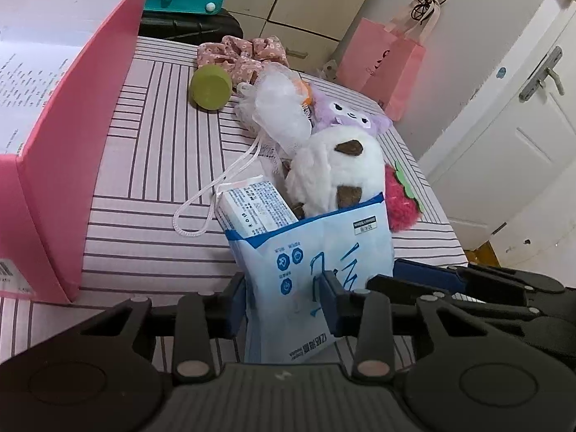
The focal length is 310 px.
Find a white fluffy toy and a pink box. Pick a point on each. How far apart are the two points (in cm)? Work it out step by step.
White fluffy toy: pixel (338, 169), depth: about 19.6 cm
Pink box: pixel (43, 35), depth: about 22.1 cm
Offset in the image plane: about 34.3 cm
Depth offset = 22.1 - 19.6 = 2.5 cm
Distance = sqrt(offset in the image plane^2 + depth offset^2) = sqrt(34.3^2 + 2.5^2) = 34.4 cm
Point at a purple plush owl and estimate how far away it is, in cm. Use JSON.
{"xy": [329, 112], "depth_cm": 30.5}
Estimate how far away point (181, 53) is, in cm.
32.4
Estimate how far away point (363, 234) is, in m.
0.182
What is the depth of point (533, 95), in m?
0.645
